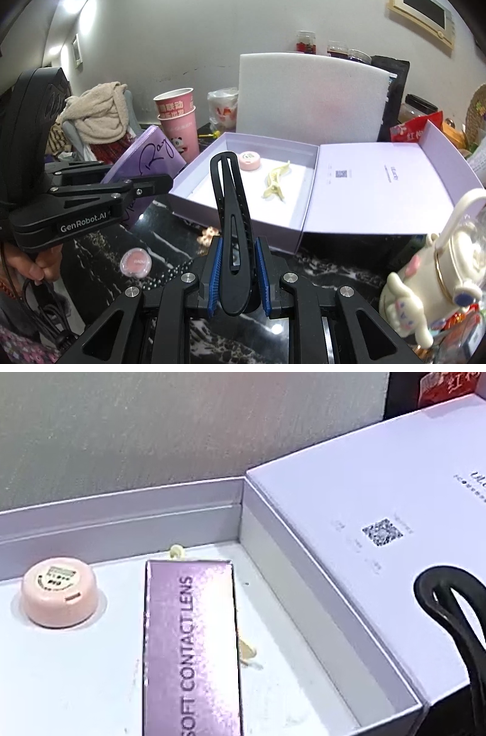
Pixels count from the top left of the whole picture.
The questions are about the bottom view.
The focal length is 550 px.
Hey, how wide's the round pink case at (60,594), in meters? Reply in plain English. Answer: It measures about 0.051 meters.
I'd like to know the distance between the round pink case at (60,594) and the hinged lid at (453,530). Report lengths in meters. Reply in plain English. Answer: 0.244 meters or so.
What depth would a depth sensor at the camera report for the round pink case at (60,594), in meters? Reply in plain English. Answer: Looks like 0.337 meters.
What depth would a depth sensor at the camera report for the hinged lid at (453,530), in meters? Reply in plain English. Answer: 0.304 meters from the camera.
